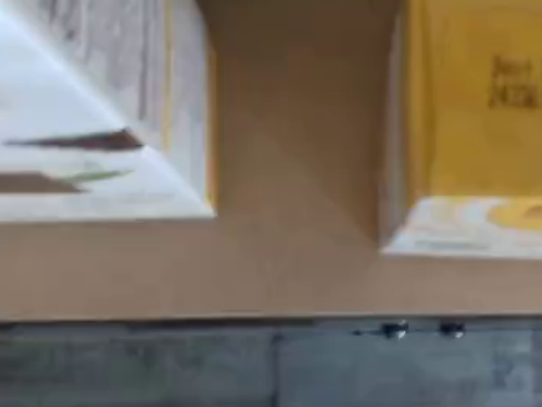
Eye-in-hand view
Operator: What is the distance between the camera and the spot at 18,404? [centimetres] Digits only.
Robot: 101.8
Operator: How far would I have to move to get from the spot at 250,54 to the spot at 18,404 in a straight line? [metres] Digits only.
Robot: 0.799
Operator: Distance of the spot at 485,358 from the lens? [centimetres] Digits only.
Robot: 98.9
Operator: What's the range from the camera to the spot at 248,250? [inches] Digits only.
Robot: 11.5
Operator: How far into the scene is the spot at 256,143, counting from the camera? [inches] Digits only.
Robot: 11.6
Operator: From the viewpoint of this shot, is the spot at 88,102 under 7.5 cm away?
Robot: No
